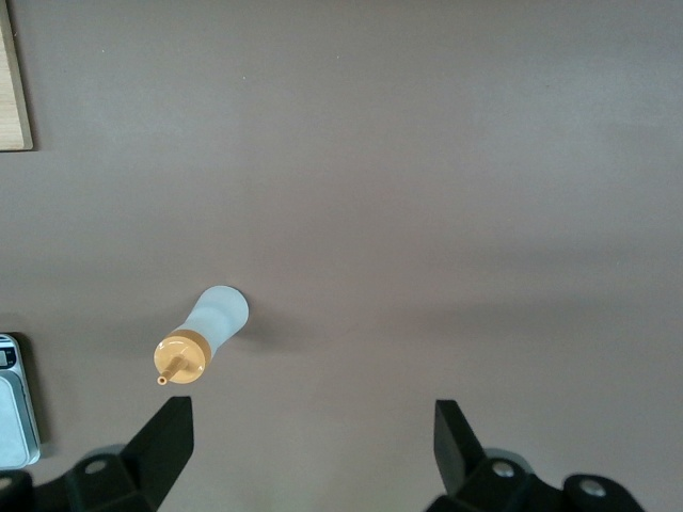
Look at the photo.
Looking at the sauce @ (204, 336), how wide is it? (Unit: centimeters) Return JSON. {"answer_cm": 4.7}
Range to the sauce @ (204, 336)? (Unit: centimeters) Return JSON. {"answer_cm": 43.0}
